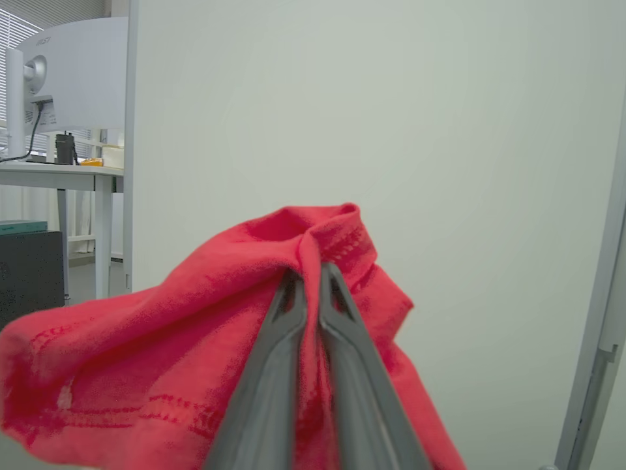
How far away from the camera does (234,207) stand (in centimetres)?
67.9

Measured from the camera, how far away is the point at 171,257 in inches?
28.34

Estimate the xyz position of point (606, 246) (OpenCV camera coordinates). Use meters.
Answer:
(0.519, 0.019, 0.537)

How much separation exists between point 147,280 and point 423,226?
2.012 feet

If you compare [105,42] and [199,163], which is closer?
[199,163]

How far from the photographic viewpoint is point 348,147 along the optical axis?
2.036ft

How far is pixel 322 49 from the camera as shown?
0.614 m

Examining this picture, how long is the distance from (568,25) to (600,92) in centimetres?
12.5

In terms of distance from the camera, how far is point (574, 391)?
560 mm

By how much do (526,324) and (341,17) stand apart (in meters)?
0.666

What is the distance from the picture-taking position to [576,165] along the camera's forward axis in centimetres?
53.7

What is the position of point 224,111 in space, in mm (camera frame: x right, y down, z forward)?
(-178, -252, 666)

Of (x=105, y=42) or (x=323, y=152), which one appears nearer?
(x=323, y=152)

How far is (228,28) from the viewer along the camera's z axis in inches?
25.53

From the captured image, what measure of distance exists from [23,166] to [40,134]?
242 millimetres

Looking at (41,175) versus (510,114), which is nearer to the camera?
(510,114)

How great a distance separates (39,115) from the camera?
108.5 cm

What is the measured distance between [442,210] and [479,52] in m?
0.281

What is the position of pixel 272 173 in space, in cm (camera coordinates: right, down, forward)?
(-7.9, -12.3, 65.6)

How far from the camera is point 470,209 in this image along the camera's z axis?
0.582 meters

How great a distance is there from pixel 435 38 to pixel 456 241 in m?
0.367
